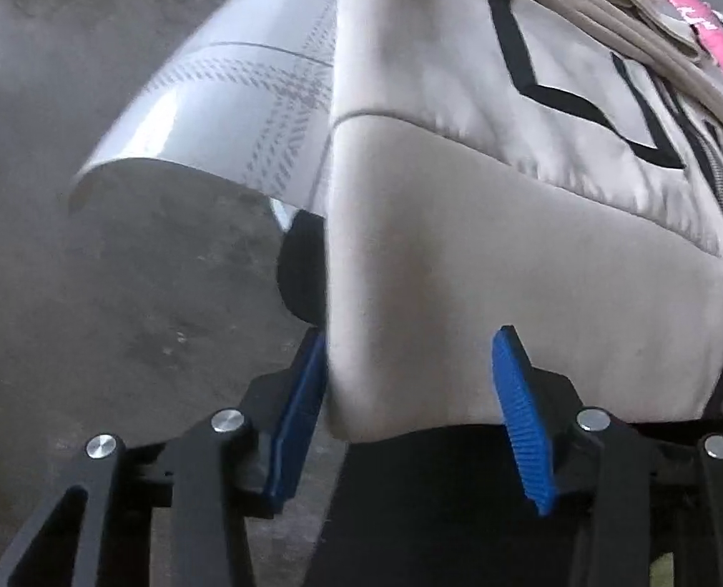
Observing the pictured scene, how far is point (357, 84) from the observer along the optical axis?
129 millimetres

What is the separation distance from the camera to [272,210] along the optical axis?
2.238ft

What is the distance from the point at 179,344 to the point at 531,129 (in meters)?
0.53

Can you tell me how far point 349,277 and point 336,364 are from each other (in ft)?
0.07

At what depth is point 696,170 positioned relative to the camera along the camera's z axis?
0.19 meters

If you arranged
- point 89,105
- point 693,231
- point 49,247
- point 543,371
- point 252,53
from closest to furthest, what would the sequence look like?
point 543,371 → point 252,53 → point 693,231 → point 49,247 → point 89,105

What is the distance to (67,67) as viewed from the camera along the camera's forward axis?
636mm

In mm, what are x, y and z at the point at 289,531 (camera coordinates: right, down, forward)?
(-106, 334, 543)

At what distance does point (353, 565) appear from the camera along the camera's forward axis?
16.4 centimetres

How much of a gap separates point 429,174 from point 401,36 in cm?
6.8

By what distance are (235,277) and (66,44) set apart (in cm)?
64.5

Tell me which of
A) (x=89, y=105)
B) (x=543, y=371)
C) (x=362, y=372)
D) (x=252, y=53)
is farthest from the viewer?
(x=89, y=105)

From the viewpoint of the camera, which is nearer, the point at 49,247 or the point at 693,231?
the point at 693,231

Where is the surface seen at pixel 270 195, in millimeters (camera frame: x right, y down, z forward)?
(-25, -26, 116)

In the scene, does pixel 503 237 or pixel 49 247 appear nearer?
pixel 503 237

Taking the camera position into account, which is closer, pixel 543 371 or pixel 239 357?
pixel 543 371

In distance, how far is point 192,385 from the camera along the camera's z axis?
0.54m

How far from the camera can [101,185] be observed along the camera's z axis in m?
0.59

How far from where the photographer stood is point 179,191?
2.098ft

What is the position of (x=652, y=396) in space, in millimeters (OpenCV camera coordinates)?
(120, 48, 153)

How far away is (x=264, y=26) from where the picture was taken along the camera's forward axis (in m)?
0.14

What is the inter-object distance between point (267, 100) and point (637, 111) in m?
0.21
